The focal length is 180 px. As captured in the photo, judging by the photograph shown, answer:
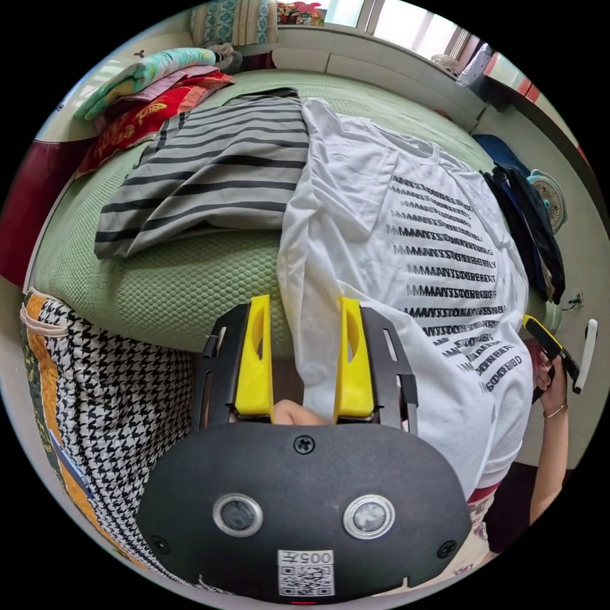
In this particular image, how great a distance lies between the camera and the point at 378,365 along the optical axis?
0.079 m

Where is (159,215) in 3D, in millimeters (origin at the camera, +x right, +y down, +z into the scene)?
(-164, -104, 141)

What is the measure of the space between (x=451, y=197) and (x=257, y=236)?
14.10 inches

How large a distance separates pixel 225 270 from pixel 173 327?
0.304 feet

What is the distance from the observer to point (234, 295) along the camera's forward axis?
0.169 metres

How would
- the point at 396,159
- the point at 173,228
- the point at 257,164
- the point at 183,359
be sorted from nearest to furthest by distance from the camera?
1. the point at 173,228
2. the point at 257,164
3. the point at 396,159
4. the point at 183,359

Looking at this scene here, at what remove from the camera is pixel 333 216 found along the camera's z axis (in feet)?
0.585

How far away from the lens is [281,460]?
0.043 meters

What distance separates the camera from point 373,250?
0.620 ft

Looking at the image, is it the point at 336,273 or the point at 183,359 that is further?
the point at 183,359

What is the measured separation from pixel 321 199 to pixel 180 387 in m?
0.554

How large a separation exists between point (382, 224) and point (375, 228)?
0.53 inches

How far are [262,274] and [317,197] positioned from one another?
101mm

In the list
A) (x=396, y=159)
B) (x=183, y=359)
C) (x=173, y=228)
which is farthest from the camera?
(x=183, y=359)

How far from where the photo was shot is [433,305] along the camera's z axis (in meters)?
0.188

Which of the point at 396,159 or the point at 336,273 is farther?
the point at 396,159

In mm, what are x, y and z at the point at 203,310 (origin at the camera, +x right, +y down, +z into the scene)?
(-109, 1, 168)

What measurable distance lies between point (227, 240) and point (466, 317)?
315mm

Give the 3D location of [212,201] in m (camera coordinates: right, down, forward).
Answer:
(-0.099, -0.113, 0.151)

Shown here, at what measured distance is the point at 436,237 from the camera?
7.88 inches

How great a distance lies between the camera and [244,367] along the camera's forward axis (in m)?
0.076

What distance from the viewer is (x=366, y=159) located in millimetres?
211

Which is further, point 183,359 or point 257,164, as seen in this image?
point 183,359
